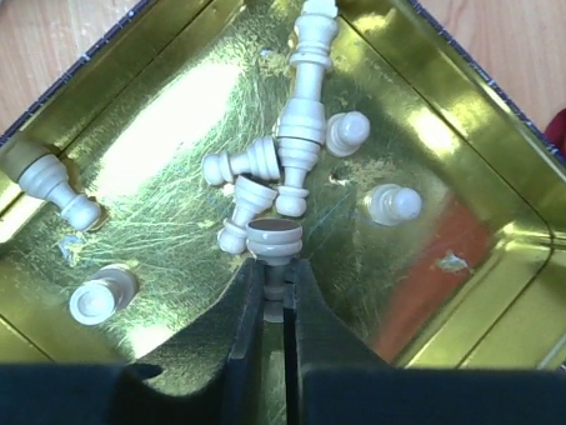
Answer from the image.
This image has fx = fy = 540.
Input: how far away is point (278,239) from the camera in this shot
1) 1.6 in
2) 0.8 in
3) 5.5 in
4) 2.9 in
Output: 3) 5.5 in
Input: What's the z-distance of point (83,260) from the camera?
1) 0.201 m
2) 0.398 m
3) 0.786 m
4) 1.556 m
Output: 1) 0.201 m
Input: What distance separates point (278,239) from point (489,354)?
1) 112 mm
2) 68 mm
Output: 1) 112 mm
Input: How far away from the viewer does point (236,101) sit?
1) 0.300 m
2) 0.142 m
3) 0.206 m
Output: 3) 0.206 m
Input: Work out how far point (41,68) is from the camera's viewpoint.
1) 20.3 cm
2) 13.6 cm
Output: 1) 20.3 cm
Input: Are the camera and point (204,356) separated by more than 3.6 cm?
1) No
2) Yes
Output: 2) Yes
